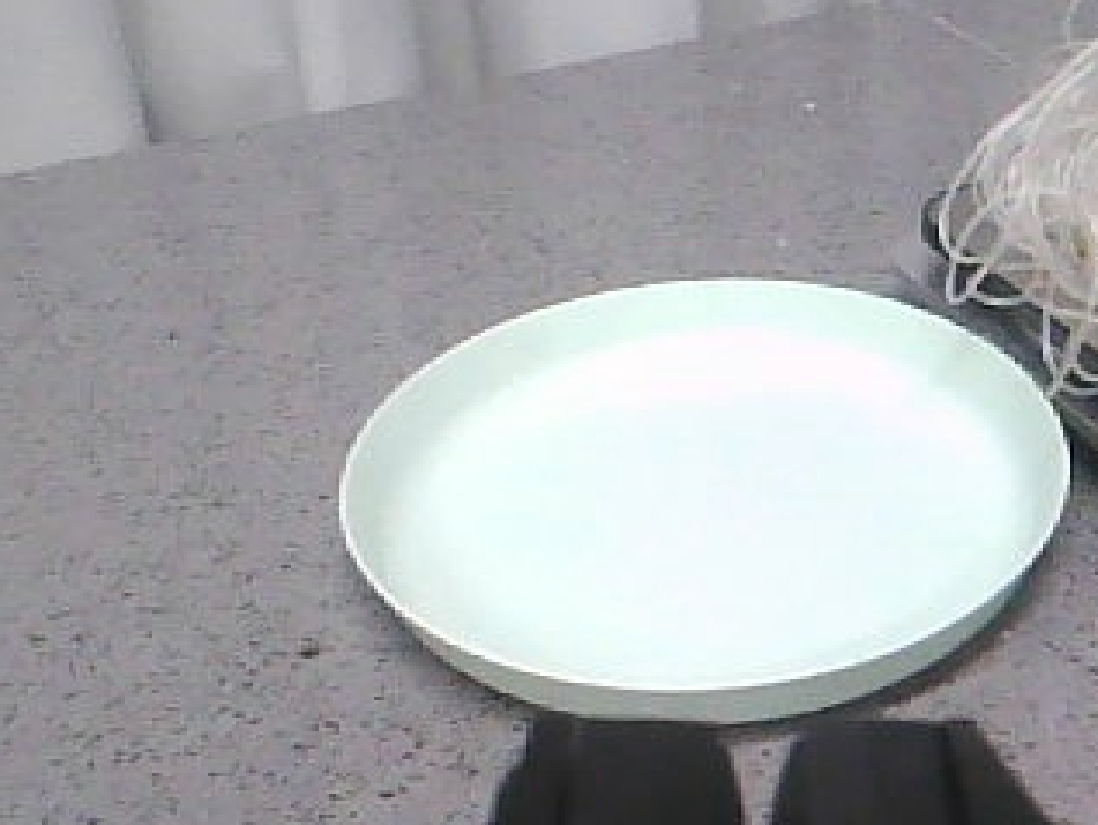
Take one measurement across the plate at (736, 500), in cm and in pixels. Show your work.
True size ≈ 18.0 cm
Edges: (341, 502), (1061, 502)
Size in the image = 1061 − 341 = 720 px
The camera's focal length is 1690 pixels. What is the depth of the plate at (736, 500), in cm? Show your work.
Depth = focal length × true size / size in the image = 1690 × 18.0 / 720 = 42.2 cm
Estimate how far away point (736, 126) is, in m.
0.67
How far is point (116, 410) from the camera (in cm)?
51.1
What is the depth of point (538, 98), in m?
0.71
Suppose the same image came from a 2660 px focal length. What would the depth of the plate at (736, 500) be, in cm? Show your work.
Depth = focal length × true size / size in the image = 2660 × 18.0 / 720 = 66.5 cm
